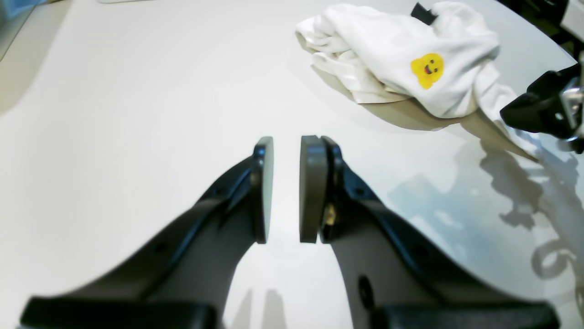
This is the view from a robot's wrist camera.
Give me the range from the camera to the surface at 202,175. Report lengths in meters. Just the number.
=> 0.247
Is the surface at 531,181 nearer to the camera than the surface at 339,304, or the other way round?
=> surface at 339,304
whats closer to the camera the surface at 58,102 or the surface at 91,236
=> surface at 91,236
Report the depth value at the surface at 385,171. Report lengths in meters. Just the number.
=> 0.267
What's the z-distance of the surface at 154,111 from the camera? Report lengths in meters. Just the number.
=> 0.283
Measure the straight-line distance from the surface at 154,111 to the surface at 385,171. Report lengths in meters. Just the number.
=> 0.269
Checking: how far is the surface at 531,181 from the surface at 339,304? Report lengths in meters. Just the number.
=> 0.264
